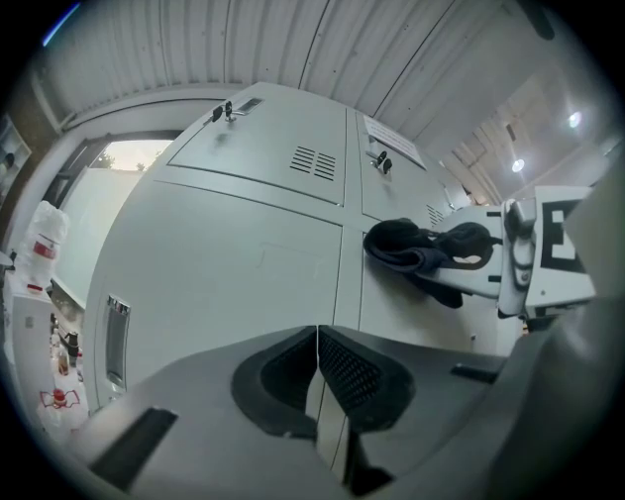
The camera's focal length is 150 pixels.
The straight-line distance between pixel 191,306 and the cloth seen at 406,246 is 21 cm.
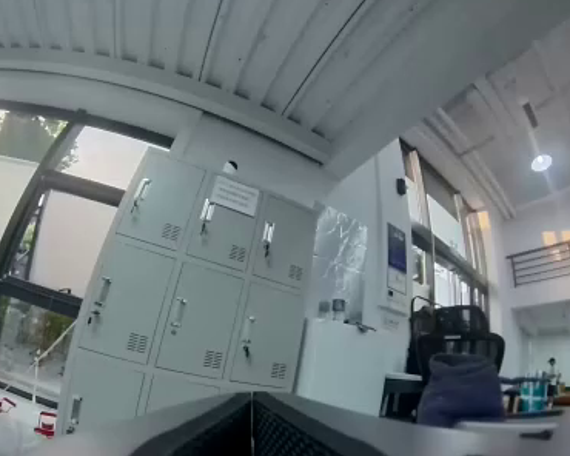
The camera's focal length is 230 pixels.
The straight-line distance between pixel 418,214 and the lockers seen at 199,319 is 345 cm.
